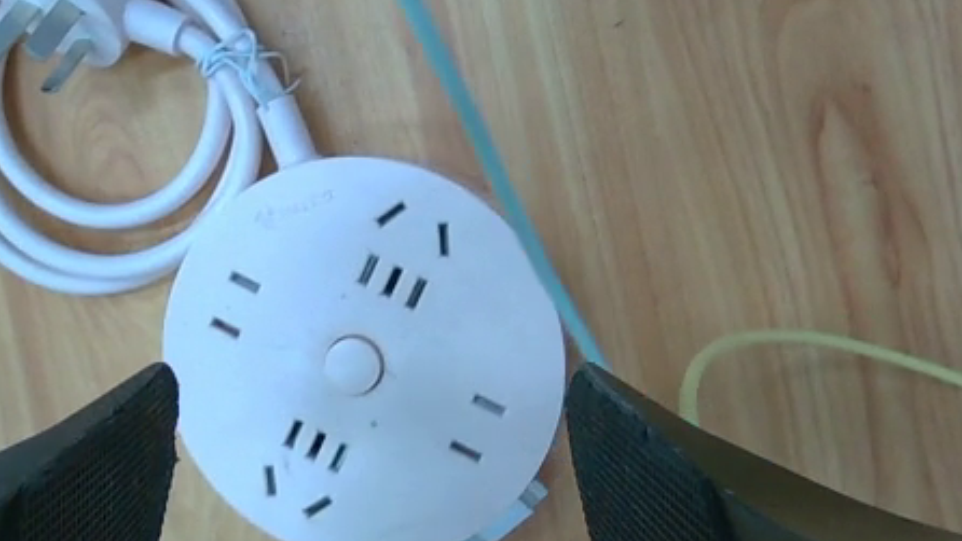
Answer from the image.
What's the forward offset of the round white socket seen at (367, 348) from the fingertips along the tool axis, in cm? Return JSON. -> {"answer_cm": 4}
